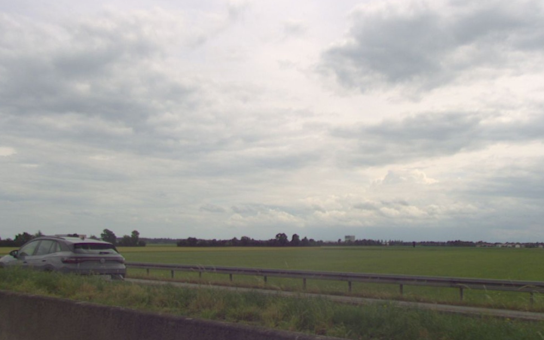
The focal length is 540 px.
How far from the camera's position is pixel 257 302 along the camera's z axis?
14814 mm

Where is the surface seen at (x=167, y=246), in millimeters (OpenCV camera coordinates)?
(-2112, 1498, 10932)

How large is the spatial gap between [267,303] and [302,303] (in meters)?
0.97

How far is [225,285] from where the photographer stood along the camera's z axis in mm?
5750

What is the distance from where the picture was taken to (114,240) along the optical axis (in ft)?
38.9

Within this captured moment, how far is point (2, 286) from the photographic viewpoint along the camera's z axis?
24.1ft

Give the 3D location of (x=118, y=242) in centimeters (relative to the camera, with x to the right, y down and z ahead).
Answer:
(-326, 150, 1144)

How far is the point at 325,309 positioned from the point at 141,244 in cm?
497

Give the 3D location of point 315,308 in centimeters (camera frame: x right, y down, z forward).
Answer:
(111, 340, 1358)

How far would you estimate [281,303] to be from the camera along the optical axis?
14.8 m

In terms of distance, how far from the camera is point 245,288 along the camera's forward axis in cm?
610

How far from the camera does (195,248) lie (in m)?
11.5

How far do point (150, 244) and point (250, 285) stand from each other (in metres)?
5.93

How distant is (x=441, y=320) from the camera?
11445mm

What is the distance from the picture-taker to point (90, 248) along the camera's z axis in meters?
12.2
